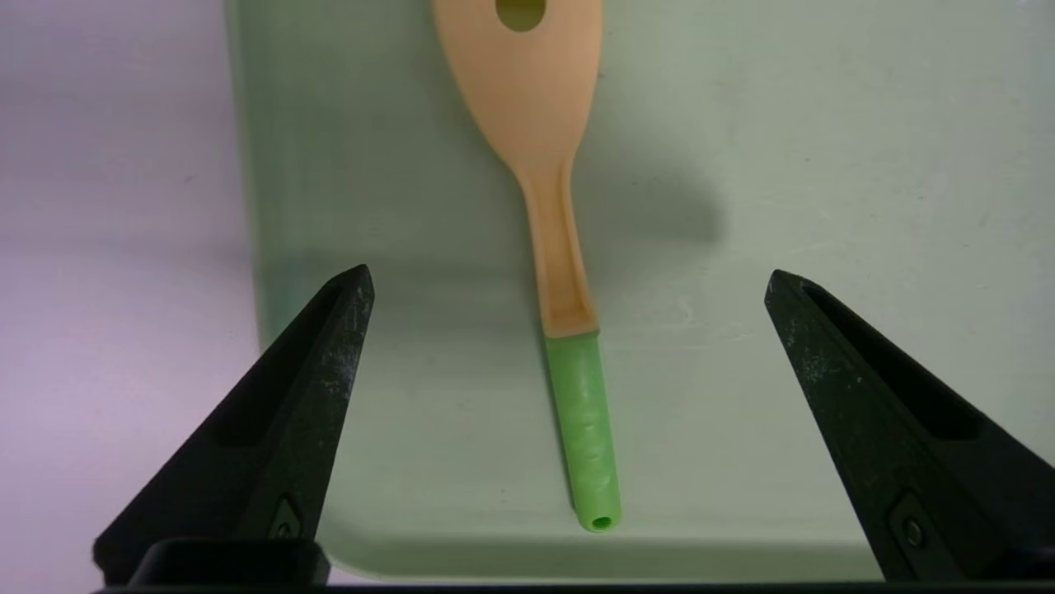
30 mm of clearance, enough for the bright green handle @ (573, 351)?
Yes
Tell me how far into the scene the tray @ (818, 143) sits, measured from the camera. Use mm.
137 mm
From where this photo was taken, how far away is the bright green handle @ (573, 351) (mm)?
143 mm
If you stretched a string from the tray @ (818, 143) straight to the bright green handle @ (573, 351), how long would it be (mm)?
84 mm
